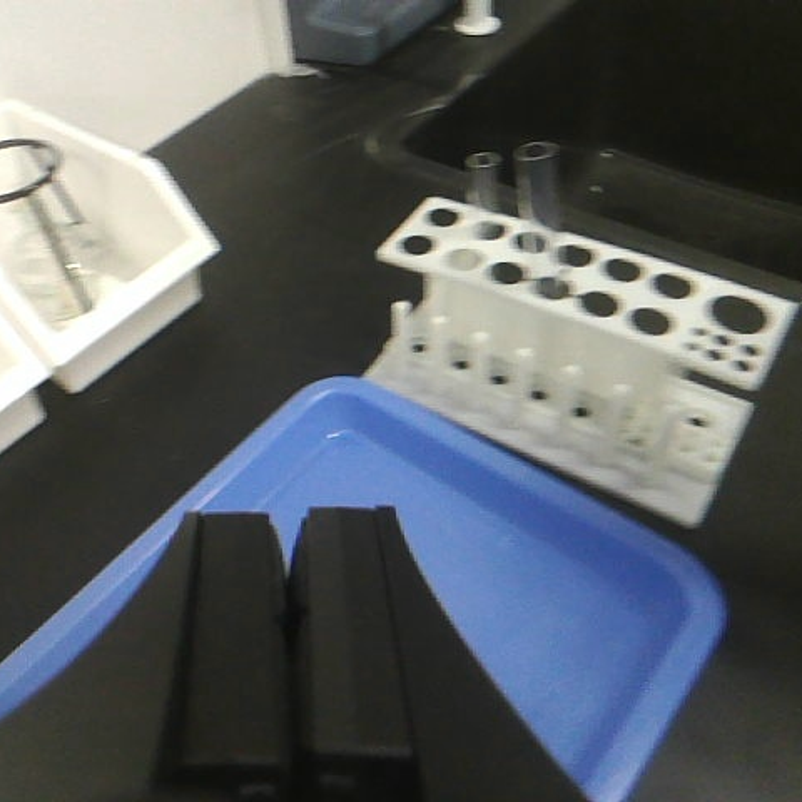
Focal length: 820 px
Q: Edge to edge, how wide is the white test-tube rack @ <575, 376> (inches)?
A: about 5.3 inches
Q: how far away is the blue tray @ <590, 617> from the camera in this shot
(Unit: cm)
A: about 43.2 centimeters
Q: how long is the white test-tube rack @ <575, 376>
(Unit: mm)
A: about 289 millimeters
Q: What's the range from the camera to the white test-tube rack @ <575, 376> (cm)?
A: about 47.3 centimeters
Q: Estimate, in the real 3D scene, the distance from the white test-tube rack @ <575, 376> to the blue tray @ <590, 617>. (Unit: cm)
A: about 13.2 centimeters
